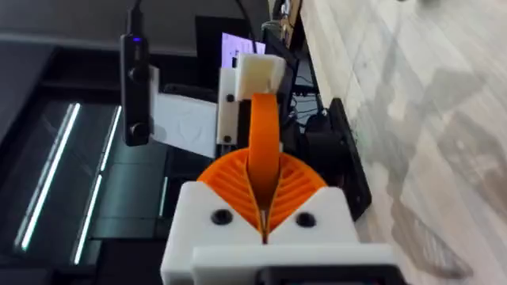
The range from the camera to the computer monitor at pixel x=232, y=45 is 112.9 cm.
